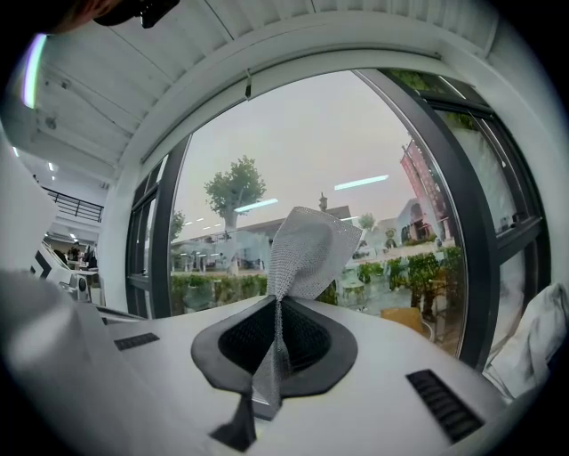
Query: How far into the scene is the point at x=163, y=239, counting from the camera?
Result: Its depth is about 76.8 centimeters.
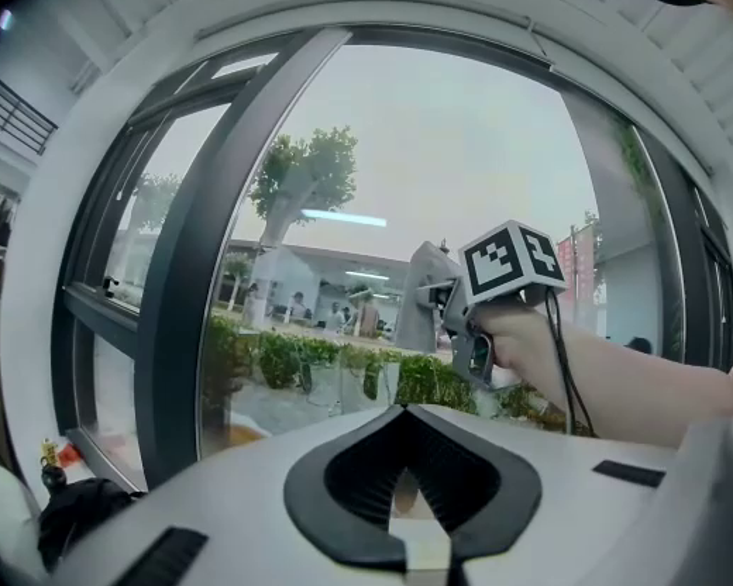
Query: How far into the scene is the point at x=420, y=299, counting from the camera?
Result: Its depth is about 28.9 centimeters.
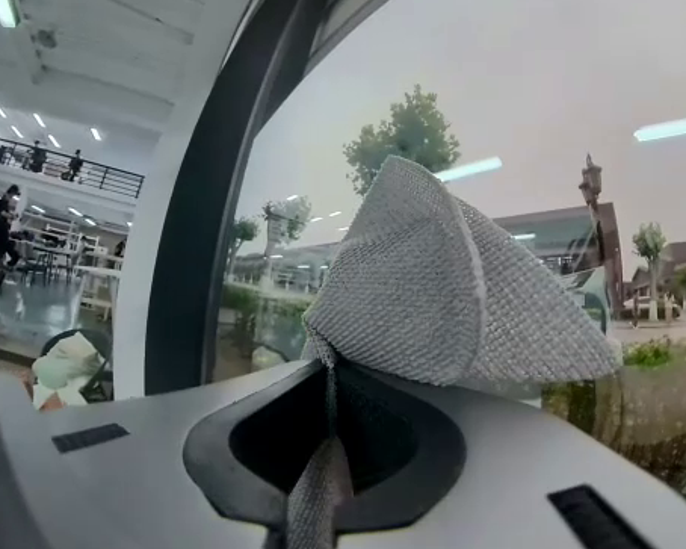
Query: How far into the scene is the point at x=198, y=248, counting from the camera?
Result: Its depth is about 43.0 centimeters.
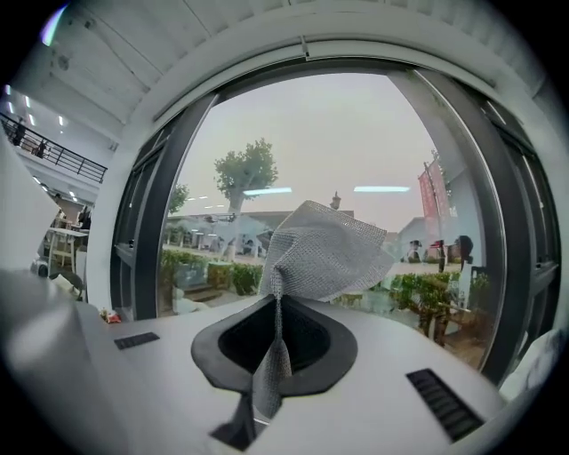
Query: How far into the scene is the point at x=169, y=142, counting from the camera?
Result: Its depth is about 57.8 centimeters.
